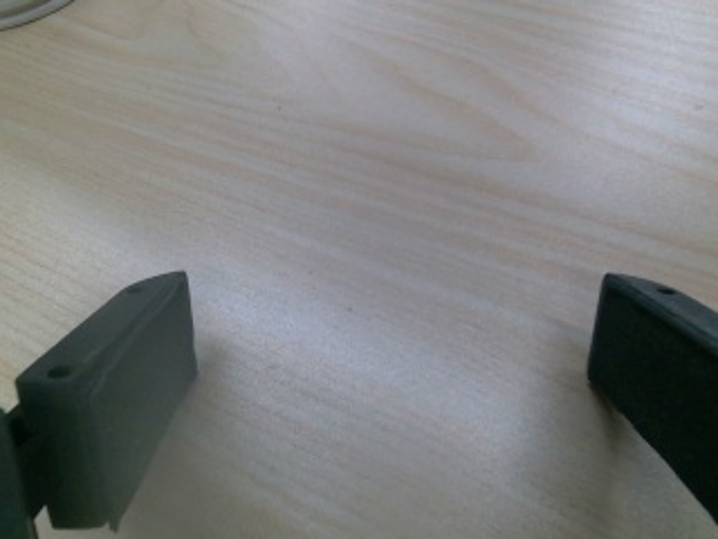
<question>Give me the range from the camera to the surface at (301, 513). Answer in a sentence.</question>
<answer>By my estimate, the surface at (301, 513) is 89 mm from the camera.</answer>
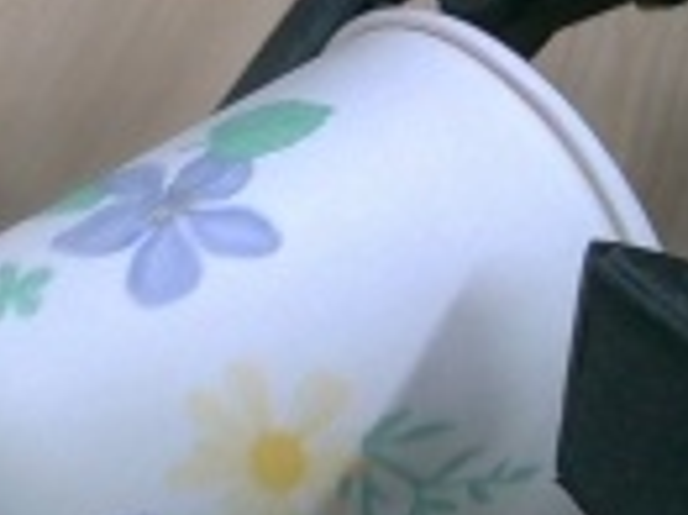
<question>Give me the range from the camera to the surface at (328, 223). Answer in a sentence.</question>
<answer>By my estimate, the surface at (328, 223) is 102 mm from the camera.</answer>
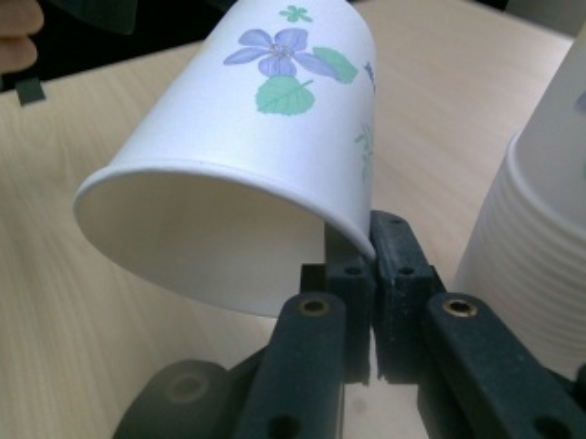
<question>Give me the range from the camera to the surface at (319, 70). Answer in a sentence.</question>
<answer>By my estimate, the surface at (319, 70) is 94 mm from the camera.</answer>
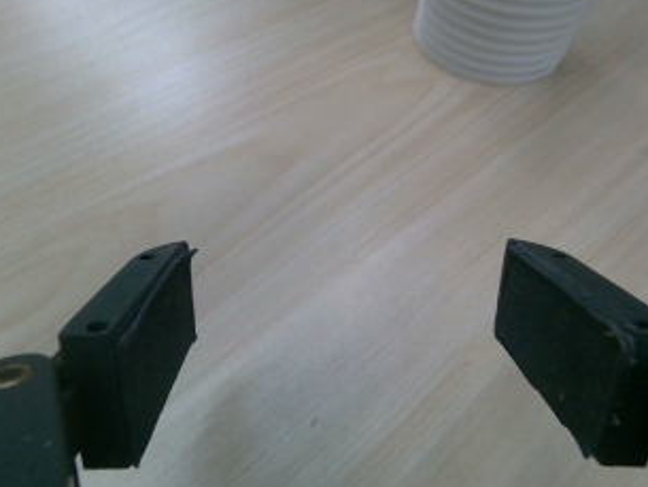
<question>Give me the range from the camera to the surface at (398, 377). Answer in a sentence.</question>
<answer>By my estimate, the surface at (398, 377) is 134 mm from the camera.</answer>
